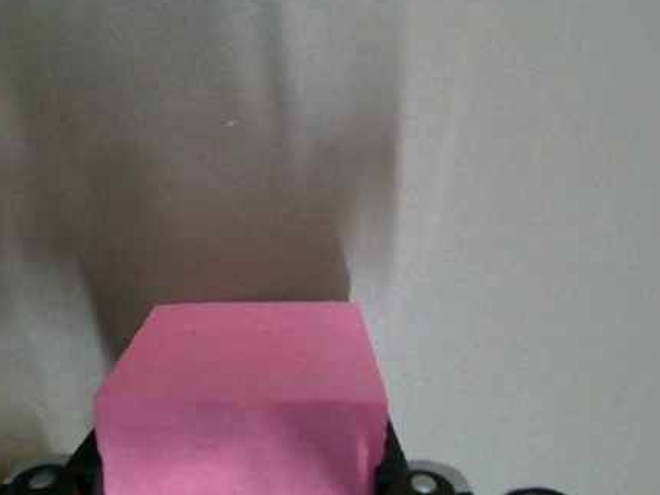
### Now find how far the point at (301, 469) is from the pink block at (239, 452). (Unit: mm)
12 millimetres.

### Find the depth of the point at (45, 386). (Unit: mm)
173 millimetres.

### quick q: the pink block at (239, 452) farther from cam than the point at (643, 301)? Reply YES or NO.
NO.

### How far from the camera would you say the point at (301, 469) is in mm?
118 millimetres.

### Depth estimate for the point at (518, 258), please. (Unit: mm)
186 millimetres.

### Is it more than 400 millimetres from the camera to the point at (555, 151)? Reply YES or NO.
NO.

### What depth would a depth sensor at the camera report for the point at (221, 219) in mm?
164 millimetres.

